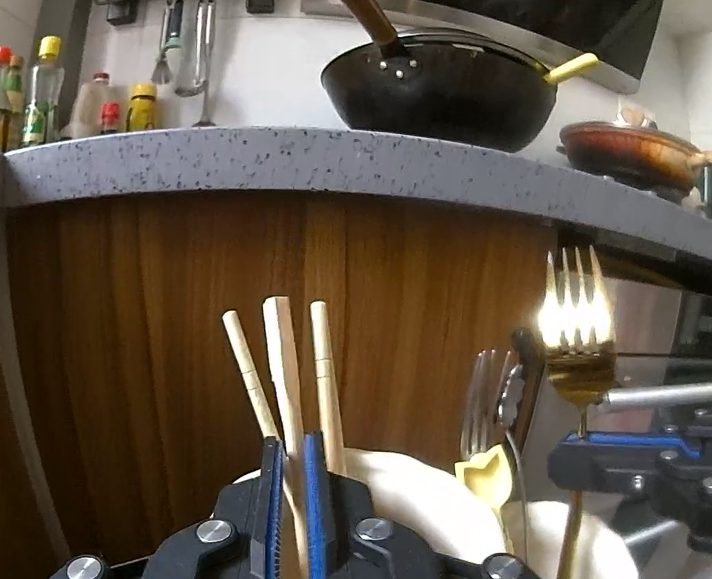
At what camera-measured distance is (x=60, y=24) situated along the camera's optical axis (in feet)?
1.989

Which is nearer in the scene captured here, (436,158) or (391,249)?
(436,158)

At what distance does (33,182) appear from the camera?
23.3 cm

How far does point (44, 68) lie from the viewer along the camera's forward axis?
0.450 metres

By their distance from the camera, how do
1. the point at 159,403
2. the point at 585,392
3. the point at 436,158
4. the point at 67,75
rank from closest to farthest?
the point at 585,392 < the point at 436,158 < the point at 159,403 < the point at 67,75

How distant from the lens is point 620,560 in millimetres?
128

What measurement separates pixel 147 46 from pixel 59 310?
745 millimetres

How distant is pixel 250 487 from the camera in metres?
0.092

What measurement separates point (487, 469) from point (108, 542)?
0.394 metres

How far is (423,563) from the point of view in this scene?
0.213 ft

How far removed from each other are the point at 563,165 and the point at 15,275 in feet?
3.548

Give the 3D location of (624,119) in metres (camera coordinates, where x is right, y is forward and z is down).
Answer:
(0.579, 0.710, -0.374)

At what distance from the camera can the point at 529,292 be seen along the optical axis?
345mm

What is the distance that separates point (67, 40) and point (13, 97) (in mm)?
314

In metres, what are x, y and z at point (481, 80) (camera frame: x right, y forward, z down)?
(0.162, 0.464, -0.262)

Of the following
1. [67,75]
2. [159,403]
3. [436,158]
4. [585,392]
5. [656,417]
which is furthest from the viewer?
[67,75]

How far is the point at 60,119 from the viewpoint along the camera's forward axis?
25.94 inches

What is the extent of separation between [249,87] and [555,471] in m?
0.876

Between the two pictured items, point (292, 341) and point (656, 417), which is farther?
point (656, 417)

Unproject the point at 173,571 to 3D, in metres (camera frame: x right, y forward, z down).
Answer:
(-0.031, 0.057, 0.050)

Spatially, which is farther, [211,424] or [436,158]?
[211,424]

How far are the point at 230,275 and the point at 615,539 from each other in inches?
11.56

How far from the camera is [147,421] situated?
30.7cm
